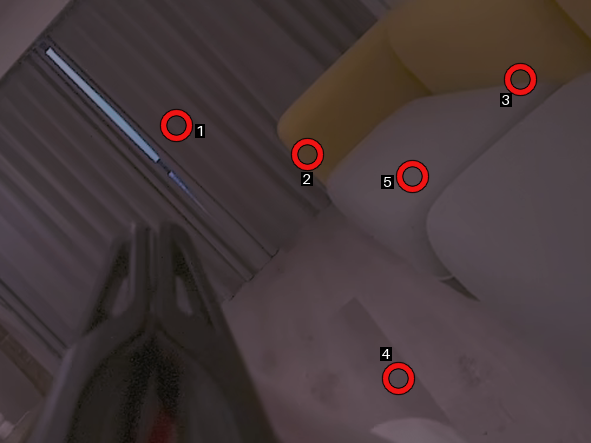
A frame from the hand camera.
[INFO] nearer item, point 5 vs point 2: Point 5
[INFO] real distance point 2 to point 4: 131 centimeters
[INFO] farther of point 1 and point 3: Point 1
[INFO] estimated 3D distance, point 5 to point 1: 205 centimeters
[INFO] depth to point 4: 175 centimeters
